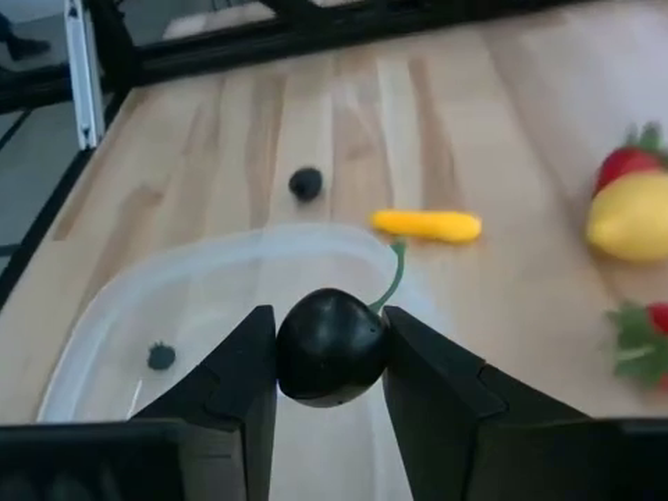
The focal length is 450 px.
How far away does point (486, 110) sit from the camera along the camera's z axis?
35.5cm

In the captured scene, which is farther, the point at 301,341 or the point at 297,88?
the point at 297,88

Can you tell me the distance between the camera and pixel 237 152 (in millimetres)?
376

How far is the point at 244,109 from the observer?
0.422 meters

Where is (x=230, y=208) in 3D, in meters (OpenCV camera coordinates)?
(-0.077, -0.031, 0.329)

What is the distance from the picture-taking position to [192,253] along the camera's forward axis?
30.0cm

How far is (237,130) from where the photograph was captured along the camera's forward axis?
40.0cm

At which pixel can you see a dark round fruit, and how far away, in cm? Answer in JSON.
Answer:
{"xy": [330, 345], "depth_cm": 9.3}

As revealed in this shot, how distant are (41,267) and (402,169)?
27.5 centimetres

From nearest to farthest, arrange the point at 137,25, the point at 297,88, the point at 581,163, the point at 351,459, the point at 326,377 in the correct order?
1. the point at 326,377
2. the point at 351,459
3. the point at 581,163
4. the point at 297,88
5. the point at 137,25

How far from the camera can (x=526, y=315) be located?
23.5 cm

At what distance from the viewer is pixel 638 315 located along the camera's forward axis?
0.200 meters

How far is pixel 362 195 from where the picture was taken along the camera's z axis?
12.37 inches

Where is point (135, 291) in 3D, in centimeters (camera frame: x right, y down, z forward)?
(-12.9, 2.7, 28.5)

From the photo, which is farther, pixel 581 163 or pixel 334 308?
pixel 581 163

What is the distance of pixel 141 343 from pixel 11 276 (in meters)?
0.142

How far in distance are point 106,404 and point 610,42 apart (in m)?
0.458

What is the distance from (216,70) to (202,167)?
0.570ft
